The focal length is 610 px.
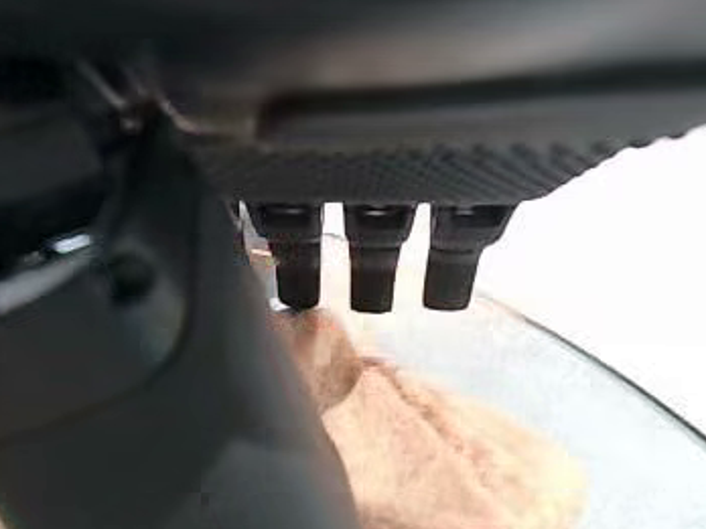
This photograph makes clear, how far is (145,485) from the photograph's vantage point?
64mm

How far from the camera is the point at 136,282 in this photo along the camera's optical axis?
0.058 meters

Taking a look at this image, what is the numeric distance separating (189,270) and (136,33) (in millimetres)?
21

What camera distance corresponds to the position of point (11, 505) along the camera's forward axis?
0.062m

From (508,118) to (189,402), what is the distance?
0.142 ft

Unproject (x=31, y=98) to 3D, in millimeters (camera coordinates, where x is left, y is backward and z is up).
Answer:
(29, -56, 15)

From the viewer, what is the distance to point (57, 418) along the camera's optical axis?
0.058m

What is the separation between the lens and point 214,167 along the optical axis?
69mm

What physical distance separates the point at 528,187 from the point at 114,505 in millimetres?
65

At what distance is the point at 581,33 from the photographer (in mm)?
56

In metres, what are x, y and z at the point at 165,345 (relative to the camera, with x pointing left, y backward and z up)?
(0.019, -0.061, -0.008)

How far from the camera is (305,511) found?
0.077m

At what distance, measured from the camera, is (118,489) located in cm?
6.3

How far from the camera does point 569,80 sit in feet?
0.192

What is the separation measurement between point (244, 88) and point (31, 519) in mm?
51

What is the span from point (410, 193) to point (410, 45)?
28 mm

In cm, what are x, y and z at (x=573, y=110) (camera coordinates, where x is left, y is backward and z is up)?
(-2.0, -6.1, 1.4)
